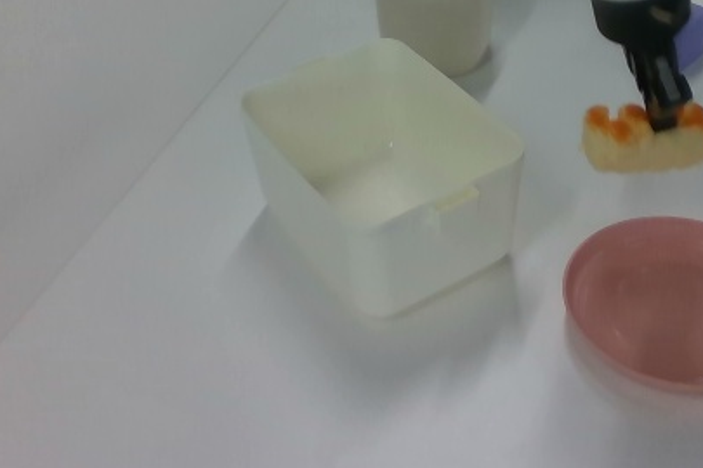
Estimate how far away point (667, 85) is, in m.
0.83
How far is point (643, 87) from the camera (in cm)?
87.2
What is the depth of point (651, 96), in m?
0.88
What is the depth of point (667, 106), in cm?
82.8
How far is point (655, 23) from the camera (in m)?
0.80
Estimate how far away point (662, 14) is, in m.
0.80
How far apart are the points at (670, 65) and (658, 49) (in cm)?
1.9
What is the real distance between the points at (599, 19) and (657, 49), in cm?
4.9
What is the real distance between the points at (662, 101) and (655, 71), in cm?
2.4
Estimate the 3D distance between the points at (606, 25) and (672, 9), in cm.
5.1
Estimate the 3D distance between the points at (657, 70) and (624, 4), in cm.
6.7
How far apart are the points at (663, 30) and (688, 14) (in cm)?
2.7
